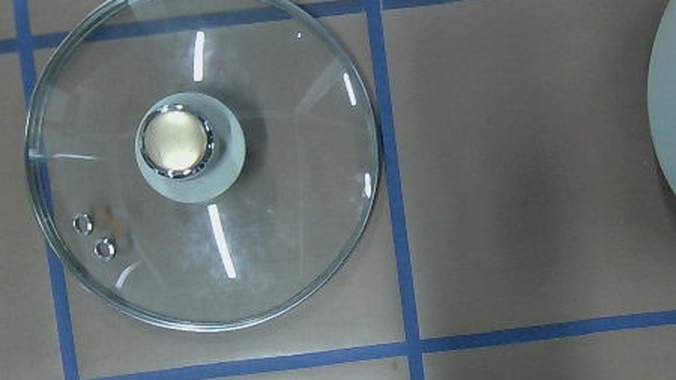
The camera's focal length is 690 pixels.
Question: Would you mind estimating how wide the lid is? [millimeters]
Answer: Around 241 mm.

